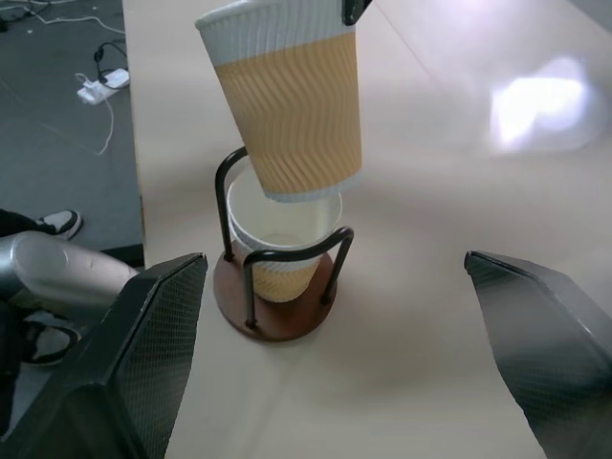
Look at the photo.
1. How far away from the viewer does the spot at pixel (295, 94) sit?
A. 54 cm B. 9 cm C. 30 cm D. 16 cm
D. 16 cm
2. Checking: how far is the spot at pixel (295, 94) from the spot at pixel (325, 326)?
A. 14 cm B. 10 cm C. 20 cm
C. 20 cm
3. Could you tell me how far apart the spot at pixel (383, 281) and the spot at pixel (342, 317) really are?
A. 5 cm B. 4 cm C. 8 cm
A. 5 cm
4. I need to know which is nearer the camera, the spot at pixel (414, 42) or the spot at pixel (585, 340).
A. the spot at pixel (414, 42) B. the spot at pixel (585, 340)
B. the spot at pixel (585, 340)
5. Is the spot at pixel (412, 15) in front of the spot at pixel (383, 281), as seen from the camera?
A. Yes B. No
B. No
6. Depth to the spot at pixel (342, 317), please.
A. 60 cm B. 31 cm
B. 31 cm
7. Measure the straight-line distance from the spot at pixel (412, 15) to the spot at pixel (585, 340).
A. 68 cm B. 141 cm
A. 68 cm
